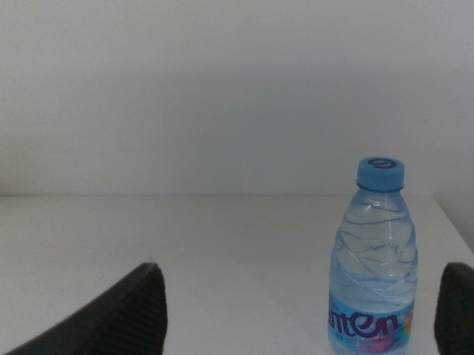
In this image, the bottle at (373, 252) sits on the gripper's right.
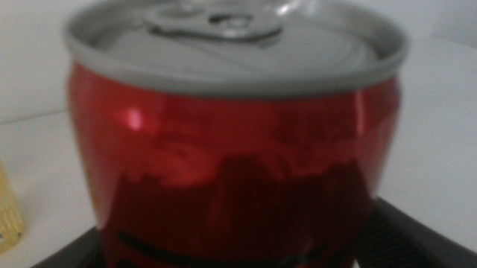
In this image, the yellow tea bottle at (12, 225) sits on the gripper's left.
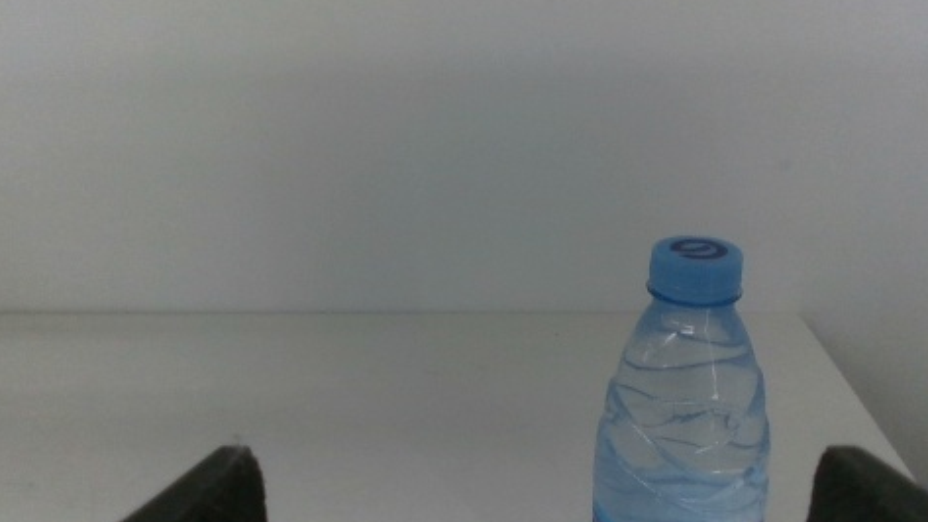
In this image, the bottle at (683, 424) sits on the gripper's right.
